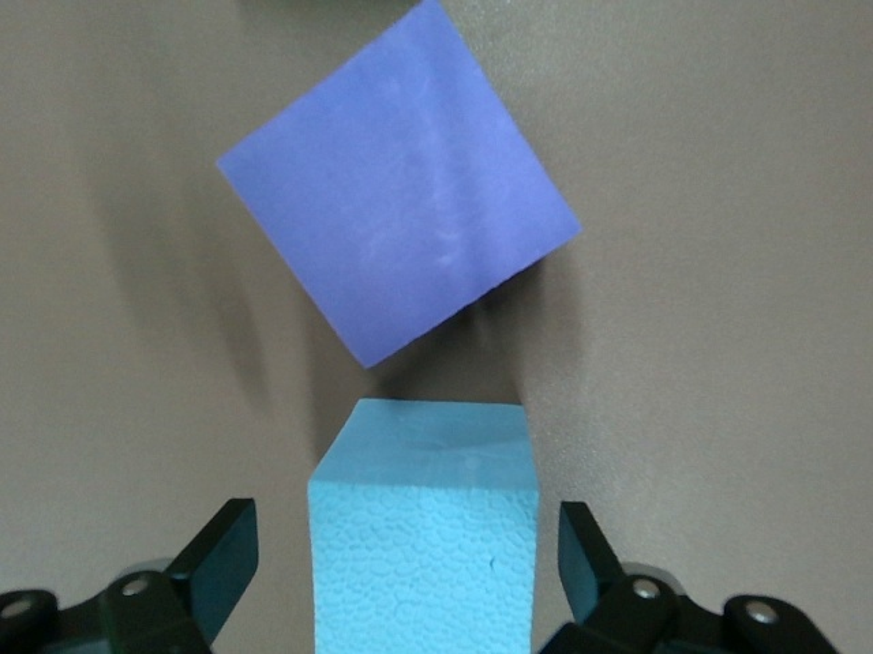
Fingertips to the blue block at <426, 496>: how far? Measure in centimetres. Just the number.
3.9

